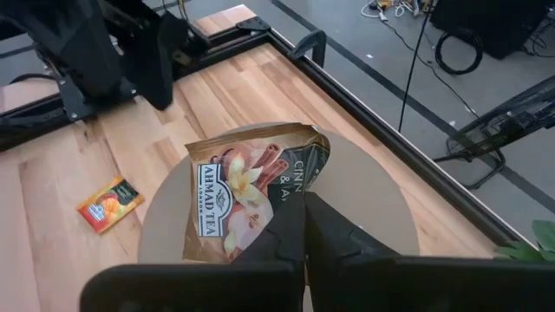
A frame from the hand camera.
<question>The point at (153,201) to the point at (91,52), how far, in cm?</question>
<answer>30.1 cm</answer>
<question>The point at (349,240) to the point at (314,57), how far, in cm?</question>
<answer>60.0 cm</answer>
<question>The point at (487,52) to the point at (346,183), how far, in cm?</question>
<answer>214.1 cm</answer>
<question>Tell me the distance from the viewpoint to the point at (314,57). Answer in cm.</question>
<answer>61.4 cm</answer>
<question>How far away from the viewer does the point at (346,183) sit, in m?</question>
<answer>0.429 m</answer>
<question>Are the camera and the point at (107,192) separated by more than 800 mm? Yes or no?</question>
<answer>no</answer>
